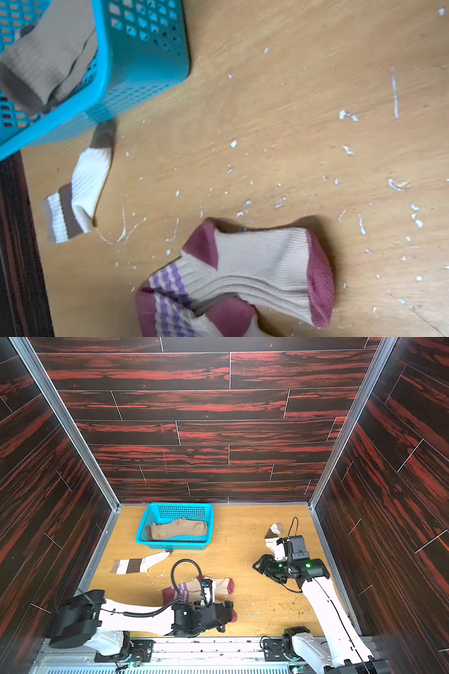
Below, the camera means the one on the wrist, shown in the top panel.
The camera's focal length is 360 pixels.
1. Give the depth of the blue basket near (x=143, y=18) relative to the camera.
The distance from the camera to the blue basket near (x=143, y=18) comes out to 341 mm.
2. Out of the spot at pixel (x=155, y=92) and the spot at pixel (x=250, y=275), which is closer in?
Between the spot at pixel (x=155, y=92) and the spot at pixel (x=250, y=275), the one more in the foreground is the spot at pixel (x=250, y=275).
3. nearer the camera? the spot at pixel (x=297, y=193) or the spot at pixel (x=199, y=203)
When the spot at pixel (x=297, y=193) and the spot at pixel (x=199, y=203) are compared by distance to the camera, the closer is the spot at pixel (x=297, y=193).
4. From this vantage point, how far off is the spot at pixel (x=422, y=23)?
Along the camera's viewing axis, the spot at pixel (x=422, y=23) is 224 mm out.
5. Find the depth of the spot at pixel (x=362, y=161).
The spot at pixel (x=362, y=161) has a depth from the camera of 253 mm.
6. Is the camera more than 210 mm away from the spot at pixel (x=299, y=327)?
yes
